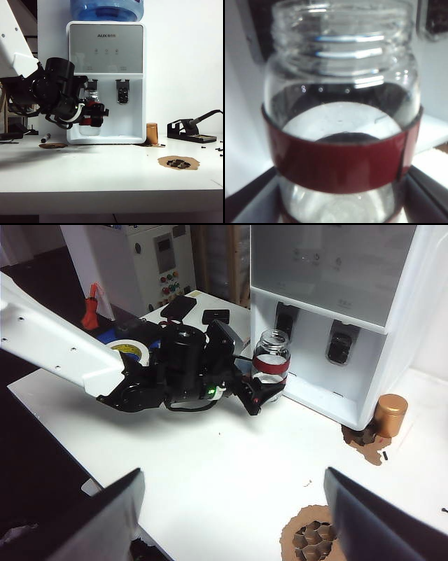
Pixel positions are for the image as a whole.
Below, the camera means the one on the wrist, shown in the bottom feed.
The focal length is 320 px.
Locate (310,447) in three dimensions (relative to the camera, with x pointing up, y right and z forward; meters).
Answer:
(-0.096, 0.144, 0.558)

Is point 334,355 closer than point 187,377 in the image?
No

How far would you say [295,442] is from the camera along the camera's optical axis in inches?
22.35

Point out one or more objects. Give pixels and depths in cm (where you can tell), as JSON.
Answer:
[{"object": "baffle", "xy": [285, 319], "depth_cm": 54.1}, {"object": "water bottle", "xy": [271, 365]}]

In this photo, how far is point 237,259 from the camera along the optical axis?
7.216 ft

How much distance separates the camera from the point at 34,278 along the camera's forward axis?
308.6cm

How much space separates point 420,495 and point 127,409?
455mm

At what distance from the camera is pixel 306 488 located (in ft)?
1.642

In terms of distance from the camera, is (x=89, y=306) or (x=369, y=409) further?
(x=89, y=306)

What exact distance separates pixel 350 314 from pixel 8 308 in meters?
0.419

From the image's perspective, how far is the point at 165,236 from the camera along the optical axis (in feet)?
6.257

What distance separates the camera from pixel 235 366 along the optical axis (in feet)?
1.695

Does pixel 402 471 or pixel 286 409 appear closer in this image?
pixel 402 471

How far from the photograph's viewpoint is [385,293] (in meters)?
0.398

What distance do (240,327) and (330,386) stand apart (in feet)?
1.103

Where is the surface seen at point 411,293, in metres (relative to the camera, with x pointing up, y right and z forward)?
(0.123, 0.228, 0.398)

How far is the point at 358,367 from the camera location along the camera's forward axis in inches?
20.98

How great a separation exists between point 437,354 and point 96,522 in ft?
2.447
